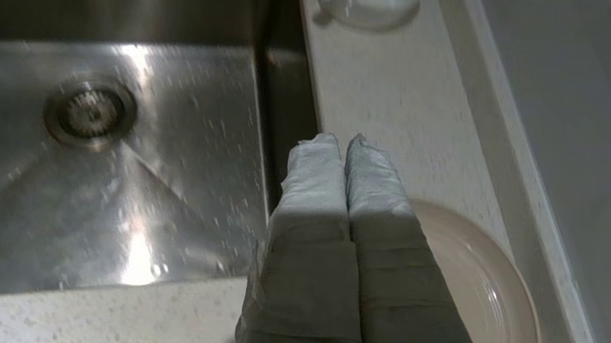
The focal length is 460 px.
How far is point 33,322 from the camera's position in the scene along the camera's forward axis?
1.031 ft

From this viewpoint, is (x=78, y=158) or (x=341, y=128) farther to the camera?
(x=78, y=158)

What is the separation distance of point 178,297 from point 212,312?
2.8 centimetres

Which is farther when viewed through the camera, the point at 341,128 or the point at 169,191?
the point at 169,191

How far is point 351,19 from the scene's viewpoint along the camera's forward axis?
0.481m

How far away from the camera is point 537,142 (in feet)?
1.383

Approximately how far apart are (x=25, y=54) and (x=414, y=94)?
1.799 feet

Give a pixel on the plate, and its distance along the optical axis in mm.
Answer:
(486,294), 381 mm

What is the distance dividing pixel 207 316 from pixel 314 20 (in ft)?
1.007

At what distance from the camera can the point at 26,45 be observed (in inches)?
25.49

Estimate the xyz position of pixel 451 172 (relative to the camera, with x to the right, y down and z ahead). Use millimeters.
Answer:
(134, 1, 428)

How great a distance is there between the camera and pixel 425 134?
1.447 feet

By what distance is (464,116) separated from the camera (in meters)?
0.458

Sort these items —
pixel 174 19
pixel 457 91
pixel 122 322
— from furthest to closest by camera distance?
pixel 174 19
pixel 457 91
pixel 122 322

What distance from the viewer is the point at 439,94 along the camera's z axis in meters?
0.463

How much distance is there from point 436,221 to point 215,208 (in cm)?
30.1

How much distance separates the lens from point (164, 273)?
1.812ft

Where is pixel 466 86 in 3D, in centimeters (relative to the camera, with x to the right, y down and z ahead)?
(16.3, -8.7, 47.3)

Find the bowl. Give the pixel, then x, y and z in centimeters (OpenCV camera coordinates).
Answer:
[385,3], at (8.4, -17.7, 49.0)
